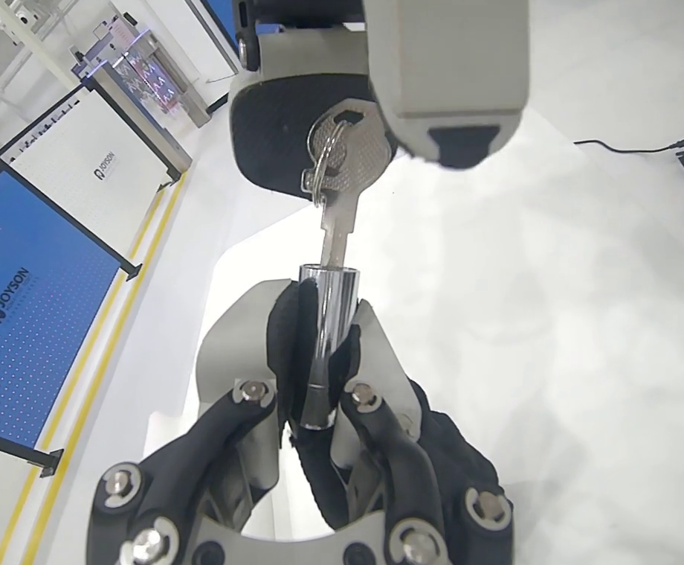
(1) Is the spot at (156, 283) nearer the camera than the lock at (319, 363), or is it the reverse?
[A] the spot at (156, 283)
[B] the lock at (319, 363)
Solution: B
(2) Out of the spot at (94, 322) and the spot at (139, 122), which one is the farther away?
[A] the spot at (94, 322)
[B] the spot at (139, 122)
Solution: B
(3) Which is farther away in this picture, the spot at (131, 354) or the spot at (552, 464)?
[A] the spot at (131, 354)
[B] the spot at (552, 464)
Solution: A
(4) How far into the scene is the spot at (612, 138), counting from the camera?
[A] 2.42 meters
[B] 0.73 meters
[C] 1.33 meters
[D] 4.41 meters
Solution: C
(5) Distance, the spot at (612, 138) to the lock at (319, 363)?
[A] 1.62 meters
[B] 0.33 meters
[C] 0.56 meters
[D] 0.95 meters
Solution: A
(6) Quick check: how far is the spot at (94, 322) from the spot at (401, 312)?
[A] 4.51 meters
[B] 2.61 meters
[C] 7.79 meters
[D] 13.45 meters
Solution: B
(7) What is the direct line distance between the spot at (552, 464) and the spot at (139, 122)?
[A] 2.79 meters
[B] 6.21 meters
[C] 4.16 meters
[D] 9.27 meters
Solution: C
